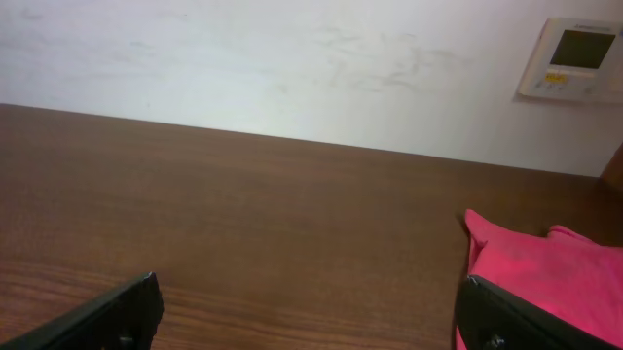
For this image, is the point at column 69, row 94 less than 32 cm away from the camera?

Nope

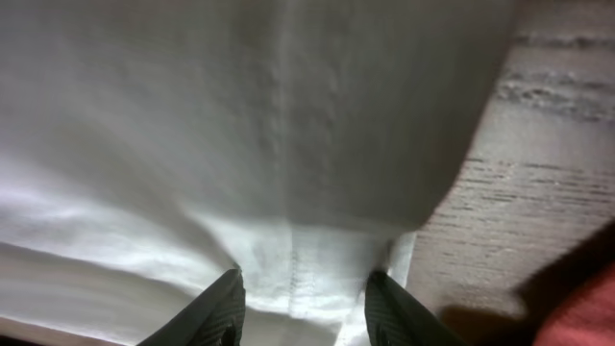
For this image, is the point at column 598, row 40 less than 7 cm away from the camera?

Yep

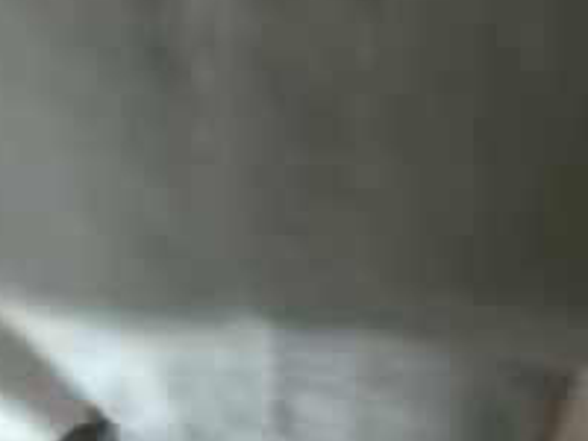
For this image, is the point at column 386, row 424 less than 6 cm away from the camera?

Nope

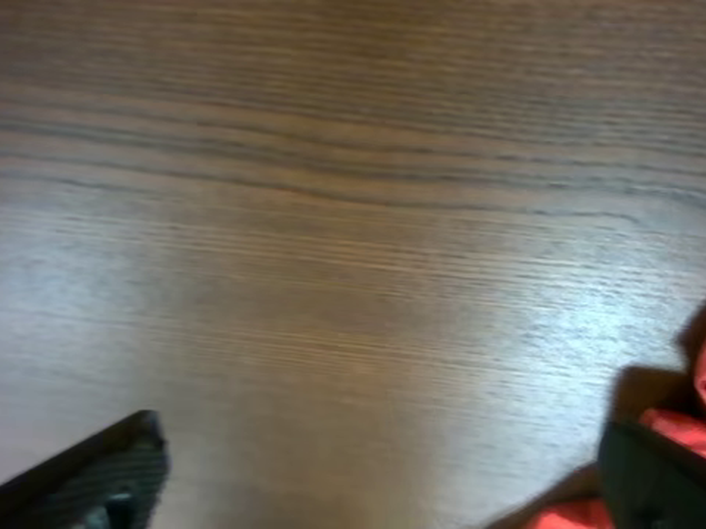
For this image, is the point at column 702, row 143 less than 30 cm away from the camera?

Yep

